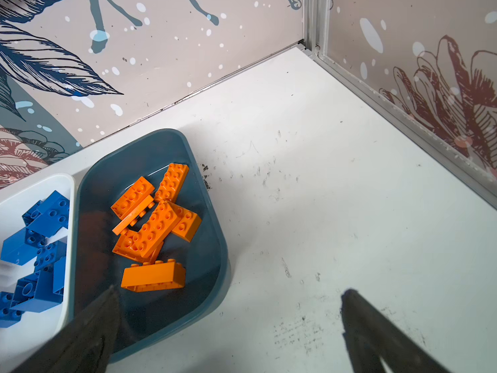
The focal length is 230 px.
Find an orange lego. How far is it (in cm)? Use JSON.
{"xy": [159, 276], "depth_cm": 24.5}
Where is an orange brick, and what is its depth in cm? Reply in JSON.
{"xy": [132, 198], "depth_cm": 34.7}
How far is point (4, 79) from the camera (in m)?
0.39
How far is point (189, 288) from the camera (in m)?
0.26
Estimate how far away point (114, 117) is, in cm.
49.3
